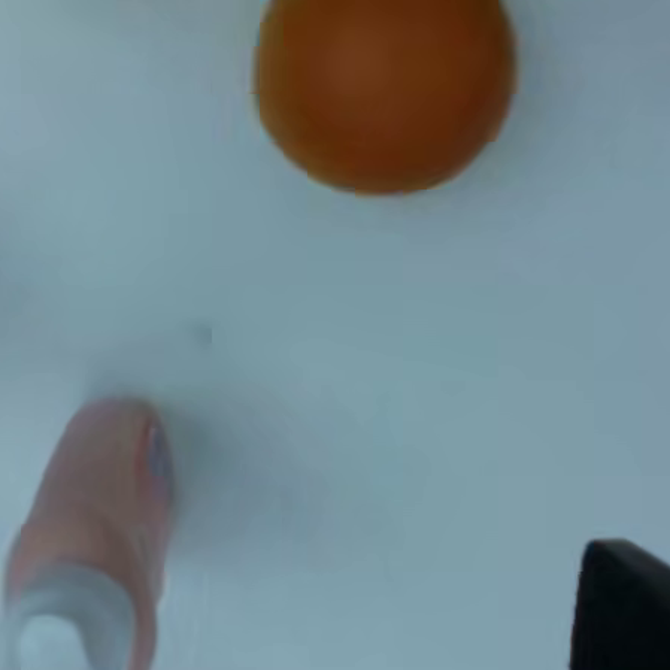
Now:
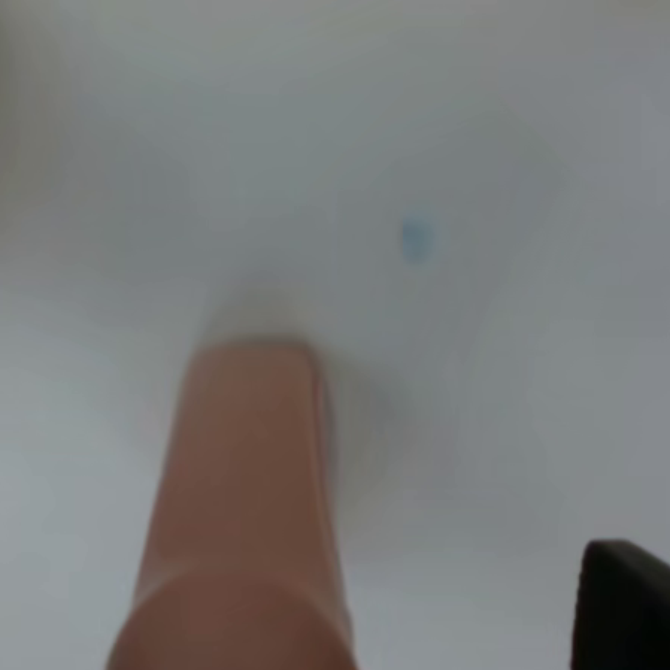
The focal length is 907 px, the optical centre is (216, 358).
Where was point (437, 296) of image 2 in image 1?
[200, 382]
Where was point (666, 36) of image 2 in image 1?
[308, 217]
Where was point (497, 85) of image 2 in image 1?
[214, 252]
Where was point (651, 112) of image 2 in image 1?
[308, 261]
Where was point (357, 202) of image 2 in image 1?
[140, 328]
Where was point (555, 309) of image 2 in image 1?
[274, 385]
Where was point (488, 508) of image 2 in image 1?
[256, 521]
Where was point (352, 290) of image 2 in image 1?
[146, 383]
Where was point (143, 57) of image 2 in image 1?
out of view
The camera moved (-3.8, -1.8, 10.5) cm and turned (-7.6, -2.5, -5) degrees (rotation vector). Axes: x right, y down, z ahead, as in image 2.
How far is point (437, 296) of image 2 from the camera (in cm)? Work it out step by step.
In image 1: (200, 382)
Lens distortion: small
With the camera's turn undone = (200, 382) rotated by (7.6, 2.5, 5) degrees = (243, 262)
Disparity in x = 243 - 437 = -194 px
Pixels from centre = 243 - 216 = 27 px
Depth = (focal length × move right - pixels from centre × move ahead) / disparity = (907 × (-3.8) - 27 × 10.5) / (-194) = (-3446.6 - 283.5) / (-194) = -3730.1 / (-194) = 19.2 cm
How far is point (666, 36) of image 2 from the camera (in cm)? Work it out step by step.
In image 1: (308, 217)
Lens distortion: small
With the camera's turn undone = (308, 217) rotated by (7.6, 2.5, 5) degrees = (369, 100)
Disparity in x = 369 - 666 = -297 px
Pixels from centre = 369 - 216 = 153 px
Depth = (focal length × move right - pixels from centre × move ahead) / disparity = (907 × (-3.8) - 153 × 10.5) / (-297) = (-3446.6 - 1606.5) / (-297) = -5053.1 / (-297) = 17.0 cm
